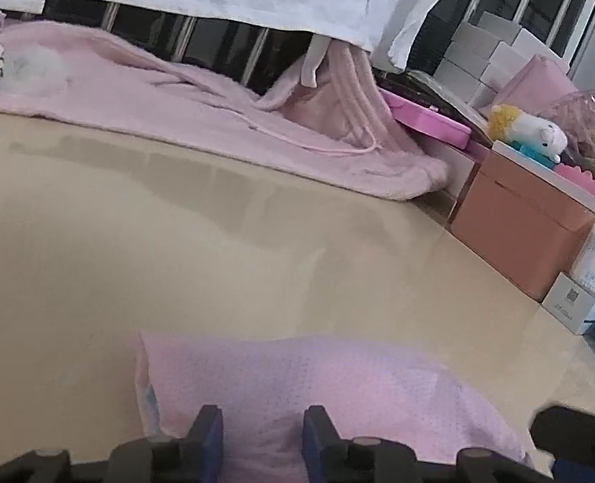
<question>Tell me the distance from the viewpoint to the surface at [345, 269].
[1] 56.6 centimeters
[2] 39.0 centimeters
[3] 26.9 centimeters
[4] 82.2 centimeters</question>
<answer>[2] 39.0 centimeters</answer>
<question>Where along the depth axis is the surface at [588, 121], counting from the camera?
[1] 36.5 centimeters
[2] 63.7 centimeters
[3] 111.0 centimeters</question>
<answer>[2] 63.7 centimeters</answer>
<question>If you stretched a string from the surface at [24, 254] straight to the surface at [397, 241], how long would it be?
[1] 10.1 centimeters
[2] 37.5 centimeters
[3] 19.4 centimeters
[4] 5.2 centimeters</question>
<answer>[2] 37.5 centimeters</answer>
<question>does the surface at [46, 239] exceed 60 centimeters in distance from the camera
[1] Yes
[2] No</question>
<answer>[2] No</answer>
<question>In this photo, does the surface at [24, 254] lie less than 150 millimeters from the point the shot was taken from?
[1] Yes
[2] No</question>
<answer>[2] No</answer>
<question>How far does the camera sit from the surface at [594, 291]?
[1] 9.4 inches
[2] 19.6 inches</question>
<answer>[2] 19.6 inches</answer>
